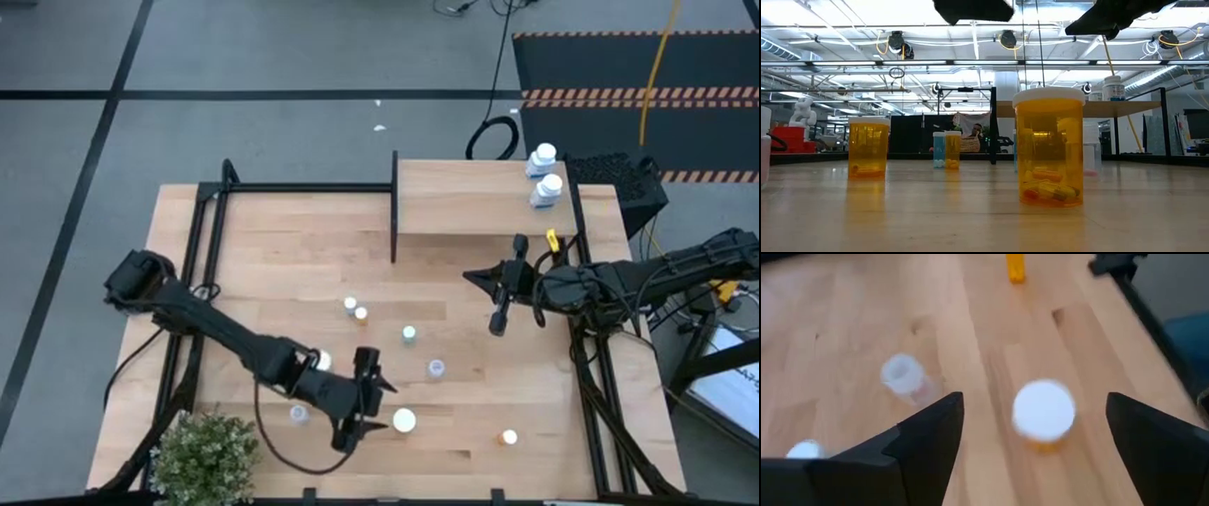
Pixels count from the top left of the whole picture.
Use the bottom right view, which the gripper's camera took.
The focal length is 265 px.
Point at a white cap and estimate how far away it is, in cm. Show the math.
Position in the image: (1044, 417)
Edge pixels: (1026, 438), (1061, 383)
Size in the image = √((1061 − 1026)² + (438 − 383)²) = 65 px
True size ≈ 4.6 cm
Depth = focal length × true size / size in the image = 265 × 4.6 / 65 = 18.8 cm
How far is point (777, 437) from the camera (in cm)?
26.6
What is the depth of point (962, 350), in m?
0.299
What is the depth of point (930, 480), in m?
0.076
